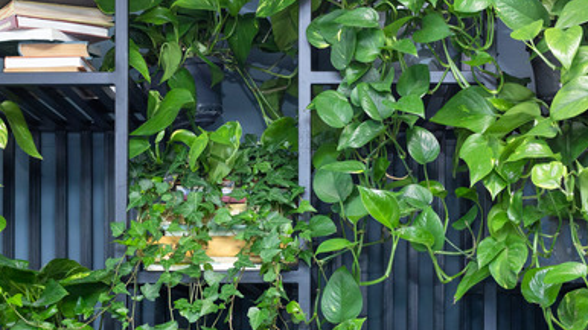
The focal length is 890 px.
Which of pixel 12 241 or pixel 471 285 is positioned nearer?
pixel 471 285

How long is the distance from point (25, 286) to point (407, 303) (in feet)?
2.98

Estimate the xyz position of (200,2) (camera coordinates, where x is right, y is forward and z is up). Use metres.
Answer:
(-0.20, 1.90, 0.34)

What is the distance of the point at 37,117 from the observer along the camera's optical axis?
6.99 feet

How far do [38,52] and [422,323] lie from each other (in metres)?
1.10

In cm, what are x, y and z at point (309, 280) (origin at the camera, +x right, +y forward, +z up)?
(3, 170, -22)

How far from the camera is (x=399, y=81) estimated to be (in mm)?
1682

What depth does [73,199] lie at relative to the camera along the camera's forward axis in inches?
89.1

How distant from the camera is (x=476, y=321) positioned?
217cm

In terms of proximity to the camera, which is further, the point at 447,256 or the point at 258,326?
the point at 447,256

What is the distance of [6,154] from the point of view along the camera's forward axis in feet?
7.39

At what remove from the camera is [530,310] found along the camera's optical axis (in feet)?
7.09

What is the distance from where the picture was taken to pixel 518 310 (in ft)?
7.07

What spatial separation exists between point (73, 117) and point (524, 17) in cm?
107

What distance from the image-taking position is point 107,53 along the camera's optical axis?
198 cm

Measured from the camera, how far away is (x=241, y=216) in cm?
167

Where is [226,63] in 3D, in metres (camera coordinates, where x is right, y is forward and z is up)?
(-0.16, 2.12, 0.24)

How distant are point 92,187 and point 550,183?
1186mm

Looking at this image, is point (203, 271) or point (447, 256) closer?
point (203, 271)

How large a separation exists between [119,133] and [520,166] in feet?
2.50

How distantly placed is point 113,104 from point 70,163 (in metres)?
0.32
